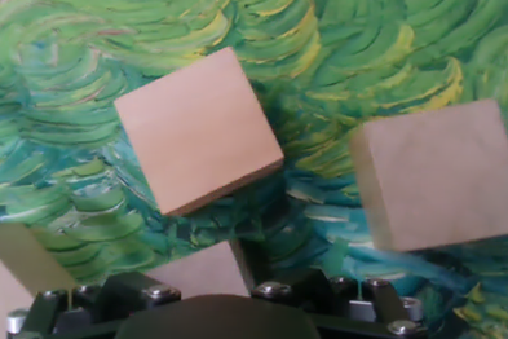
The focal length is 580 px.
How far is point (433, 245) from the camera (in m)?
0.24
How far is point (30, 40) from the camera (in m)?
0.34
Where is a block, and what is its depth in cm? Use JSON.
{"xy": [436, 168], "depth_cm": 24.9}
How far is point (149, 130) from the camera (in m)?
0.26
